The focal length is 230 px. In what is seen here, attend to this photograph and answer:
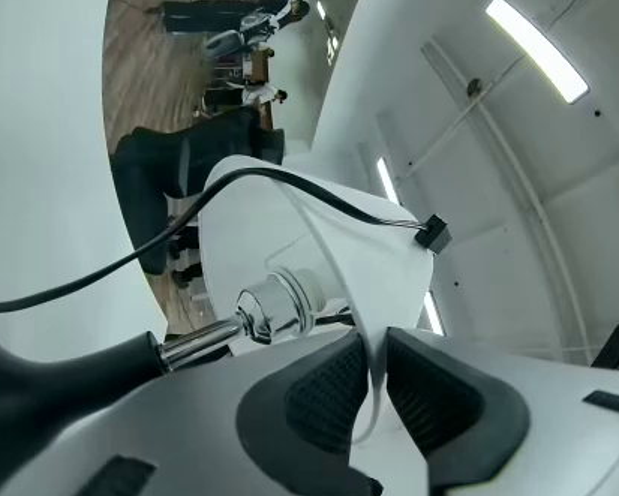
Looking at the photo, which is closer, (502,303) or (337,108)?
(502,303)

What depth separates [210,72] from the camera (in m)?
4.321

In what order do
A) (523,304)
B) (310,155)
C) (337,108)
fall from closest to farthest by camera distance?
(523,304)
(337,108)
(310,155)

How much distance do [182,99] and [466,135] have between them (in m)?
3.984

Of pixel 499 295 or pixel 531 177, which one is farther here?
pixel 499 295

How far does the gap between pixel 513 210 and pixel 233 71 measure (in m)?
6.597

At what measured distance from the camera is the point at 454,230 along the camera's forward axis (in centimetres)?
284.1

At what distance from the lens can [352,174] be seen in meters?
4.776

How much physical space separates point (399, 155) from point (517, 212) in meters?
2.360

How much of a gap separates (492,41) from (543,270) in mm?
2814

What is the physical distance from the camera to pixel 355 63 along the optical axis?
9.051 ft

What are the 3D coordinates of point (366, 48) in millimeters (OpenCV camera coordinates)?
(660, -2916, 2504)

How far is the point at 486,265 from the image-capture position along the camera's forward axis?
240.1cm

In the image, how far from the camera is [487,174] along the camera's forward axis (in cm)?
208.1

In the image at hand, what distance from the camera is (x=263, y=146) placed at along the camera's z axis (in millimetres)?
1148

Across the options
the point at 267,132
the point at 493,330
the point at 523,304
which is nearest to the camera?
the point at 267,132

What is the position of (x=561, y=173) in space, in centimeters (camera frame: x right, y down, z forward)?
(241.1, -67.6, 125.4)

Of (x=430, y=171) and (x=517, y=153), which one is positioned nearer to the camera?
(x=517, y=153)

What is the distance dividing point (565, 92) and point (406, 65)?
284.0 cm

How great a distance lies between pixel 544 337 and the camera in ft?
5.479

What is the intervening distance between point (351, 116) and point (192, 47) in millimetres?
3026

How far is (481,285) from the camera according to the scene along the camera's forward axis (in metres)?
2.525

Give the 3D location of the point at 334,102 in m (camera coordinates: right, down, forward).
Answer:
(0.336, -2.554, 3.516)
